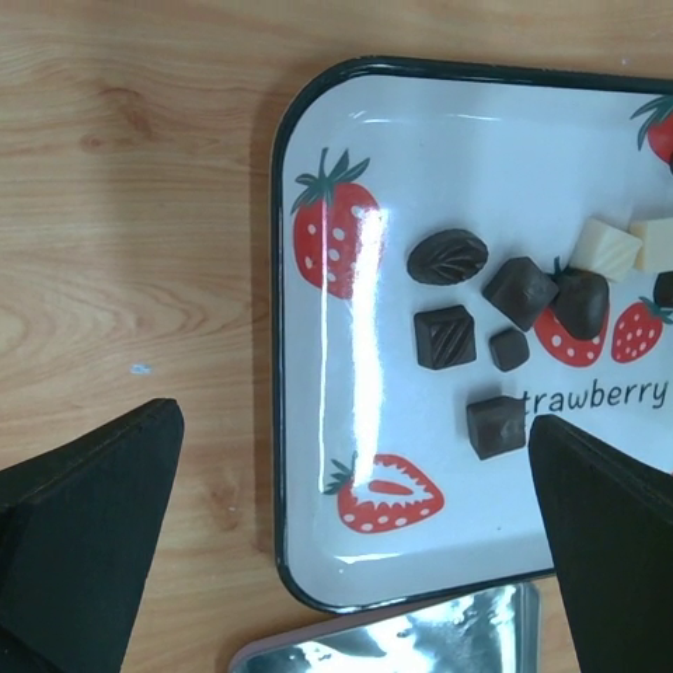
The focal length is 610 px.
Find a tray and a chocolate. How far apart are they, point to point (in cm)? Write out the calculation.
Tray: at (487, 147), depth ~ 27.2 cm
Chocolate: at (450, 255), depth ~ 27.0 cm
Offset across the image ~ 5.2 cm
Depth offset = 27.2 - 27.0 = 0.2 cm
Distance = sqrt(offset across the image**2 + depth offset**2) = sqrt(5.2**2 + 0.2**2) = 5.2 cm
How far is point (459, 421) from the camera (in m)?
0.31
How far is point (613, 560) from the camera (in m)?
0.10
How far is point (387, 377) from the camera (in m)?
0.29
